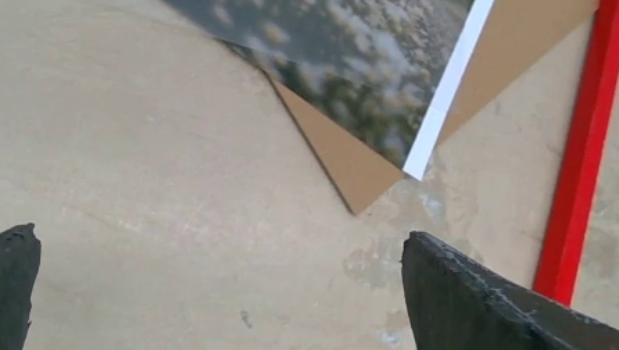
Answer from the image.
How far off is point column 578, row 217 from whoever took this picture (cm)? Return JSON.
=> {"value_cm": 50.6}
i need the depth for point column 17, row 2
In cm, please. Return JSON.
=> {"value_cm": 32.3}
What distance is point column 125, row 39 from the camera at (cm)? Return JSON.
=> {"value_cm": 35.2}
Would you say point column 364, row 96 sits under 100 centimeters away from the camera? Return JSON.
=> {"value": true}
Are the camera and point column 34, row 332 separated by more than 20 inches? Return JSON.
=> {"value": false}
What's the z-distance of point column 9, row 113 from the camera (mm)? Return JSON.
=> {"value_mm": 318}
